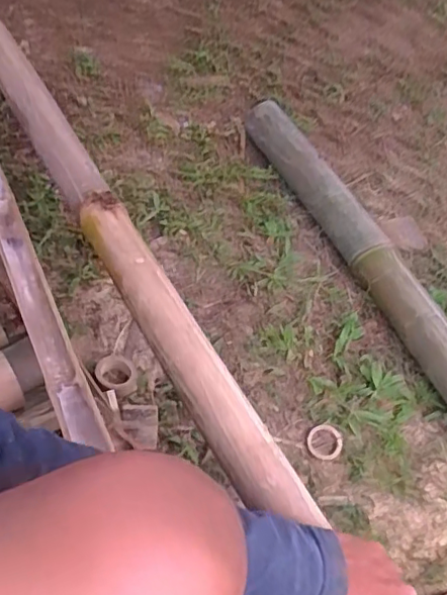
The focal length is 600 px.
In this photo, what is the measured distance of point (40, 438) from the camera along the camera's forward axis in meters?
0.356

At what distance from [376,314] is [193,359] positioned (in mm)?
396

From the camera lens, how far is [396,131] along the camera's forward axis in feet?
3.644

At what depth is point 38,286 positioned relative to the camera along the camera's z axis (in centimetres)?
70.1

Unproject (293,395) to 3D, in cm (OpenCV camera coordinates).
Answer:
(9.2, 13.0, 79.3)

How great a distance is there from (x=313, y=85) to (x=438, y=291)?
48.4cm

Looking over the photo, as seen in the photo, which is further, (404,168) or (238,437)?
(404,168)

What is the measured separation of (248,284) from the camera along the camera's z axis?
87.8 centimetres

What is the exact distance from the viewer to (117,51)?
3.641ft

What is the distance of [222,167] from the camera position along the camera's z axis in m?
0.985

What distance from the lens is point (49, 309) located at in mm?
683

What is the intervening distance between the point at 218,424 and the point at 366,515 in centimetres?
27.2

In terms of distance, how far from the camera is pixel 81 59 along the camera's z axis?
1.068 m

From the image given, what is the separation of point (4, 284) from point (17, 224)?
11.5 cm

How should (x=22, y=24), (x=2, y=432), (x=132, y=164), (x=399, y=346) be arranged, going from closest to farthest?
(x=2, y=432), (x=399, y=346), (x=132, y=164), (x=22, y=24)

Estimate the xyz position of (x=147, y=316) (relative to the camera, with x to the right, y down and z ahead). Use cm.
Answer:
(-8.2, 2.1, 64.4)

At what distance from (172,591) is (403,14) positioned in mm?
1386

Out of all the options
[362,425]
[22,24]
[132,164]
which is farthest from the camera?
[22,24]

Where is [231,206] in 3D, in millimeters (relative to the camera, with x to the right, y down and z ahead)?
(11, -141, 949)

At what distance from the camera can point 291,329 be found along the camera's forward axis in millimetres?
834

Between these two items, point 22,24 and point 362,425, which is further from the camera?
point 22,24

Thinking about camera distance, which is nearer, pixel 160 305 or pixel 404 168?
pixel 160 305
